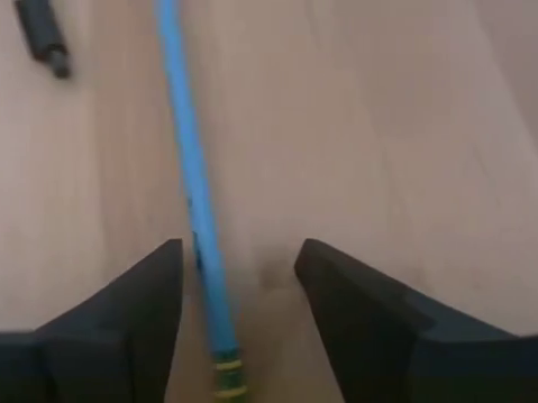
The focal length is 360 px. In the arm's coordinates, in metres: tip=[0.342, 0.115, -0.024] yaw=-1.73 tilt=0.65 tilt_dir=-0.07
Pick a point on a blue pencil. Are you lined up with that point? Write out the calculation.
Blue pencil: pixel (191, 189)
Where the gripper would land if lowered straight down: (251, 263)
Gap right in the picture ≈ -0.017 m
Gap up in the picture ≈ 0.020 m
Picture right, in the arm's axes = (cos(yaw), sin(yaw)) = (cos(-1.73), sin(-1.73)) = (-0.159, -0.987)
Picture up, in the arm's axes = (-sin(yaw), cos(yaw)) = (0.987, -0.159)
Move = gap right · picture right + gap up · picture up = -0.017 · (-0.159, -0.987) + 0.020 · (0.987, -0.159) = (0.022, 0.014) m
New position = tip + move = (0.342, 0.115) + (0.022, 0.014) = (0.364, 0.129) m
Length of the move = √(0.022² + 0.014²) = 0.026 m
Lined up (within 0.02 m)? 0.026 ≥ 0.02, so no
